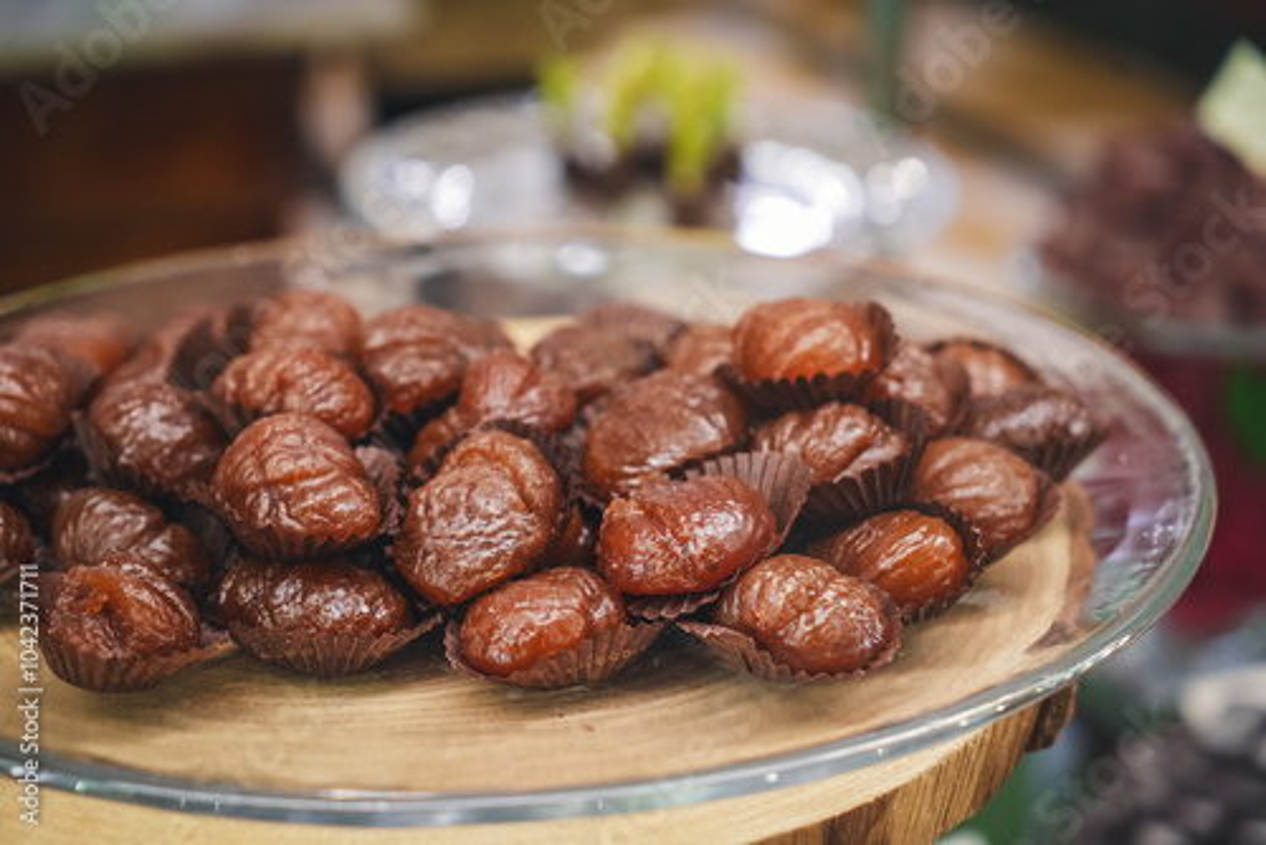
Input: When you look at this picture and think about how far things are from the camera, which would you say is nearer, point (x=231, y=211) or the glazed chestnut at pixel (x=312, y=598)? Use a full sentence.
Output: Point (x=231, y=211) and the glazed chestnut at pixel (x=312, y=598) differ in depth, and the closer of them is the glazed chestnut at pixel (x=312, y=598).
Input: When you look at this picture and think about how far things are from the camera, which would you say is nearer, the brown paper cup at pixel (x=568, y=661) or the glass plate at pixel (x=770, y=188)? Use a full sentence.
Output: The brown paper cup at pixel (x=568, y=661) and the glass plate at pixel (x=770, y=188) differ in depth, and the closer of them is the brown paper cup.
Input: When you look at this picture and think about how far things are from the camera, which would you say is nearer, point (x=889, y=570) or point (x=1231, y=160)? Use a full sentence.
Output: Point (x=889, y=570) and point (x=1231, y=160) differ in depth, and the closer of them is point (x=889, y=570).
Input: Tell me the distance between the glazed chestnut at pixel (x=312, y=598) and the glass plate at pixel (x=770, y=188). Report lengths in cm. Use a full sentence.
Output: Measured point to point, the glazed chestnut at pixel (x=312, y=598) and the glass plate at pixel (x=770, y=188) are 48.6 cm apart.
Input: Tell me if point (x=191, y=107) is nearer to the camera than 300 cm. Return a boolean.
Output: True
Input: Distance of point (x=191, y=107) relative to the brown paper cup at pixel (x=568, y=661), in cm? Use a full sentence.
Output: The Euclidean distance from the brown paper cup at pixel (x=568, y=661) to point (x=191, y=107) measures 77.7 cm.
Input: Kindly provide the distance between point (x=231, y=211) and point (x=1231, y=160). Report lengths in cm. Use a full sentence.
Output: distance from point (x=231, y=211) to point (x=1231, y=160) is roughly 58.6 cm
